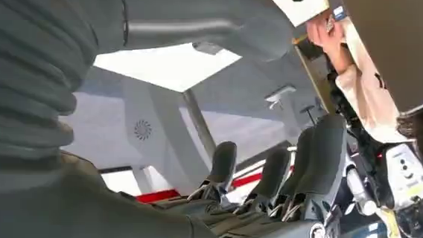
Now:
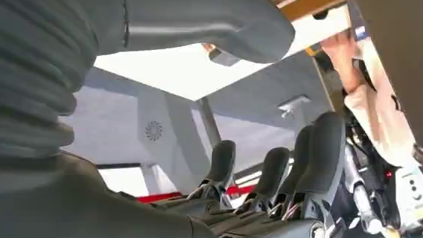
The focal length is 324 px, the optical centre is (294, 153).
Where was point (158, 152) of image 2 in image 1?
[149, 151]
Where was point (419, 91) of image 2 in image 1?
[396, 60]
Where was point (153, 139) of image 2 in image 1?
[143, 138]
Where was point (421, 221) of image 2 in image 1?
[414, 198]
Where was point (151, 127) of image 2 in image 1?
[140, 126]
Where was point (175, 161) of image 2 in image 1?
[167, 160]
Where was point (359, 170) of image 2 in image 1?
[351, 155]
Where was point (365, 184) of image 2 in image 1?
[357, 167]
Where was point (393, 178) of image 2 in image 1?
[384, 159]
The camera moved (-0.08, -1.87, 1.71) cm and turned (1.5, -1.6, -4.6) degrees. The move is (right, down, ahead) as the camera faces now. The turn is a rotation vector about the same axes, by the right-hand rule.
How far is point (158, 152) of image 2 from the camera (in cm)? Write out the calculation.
Same point in image 1: (149, 151)
Lens distortion: small
With the camera's turn undone = (149, 151) rotated by (-1.5, 1.6, 4.6) degrees = (160, 148)
Parallax in y = 148 − 152 = -4 px, too small to triangulate
Depth by eye ≈ 151.0 cm
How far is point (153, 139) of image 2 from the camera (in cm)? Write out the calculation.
Same point in image 1: (143, 138)
Lens distortion: small
With the camera's turn undone = (143, 138) rotated by (-1.5, 1.6, 4.6) degrees = (155, 135)
Parallax in y = 135 − 139 = -4 px, too small to triangulate
Depth by eye ≈ 151.0 cm
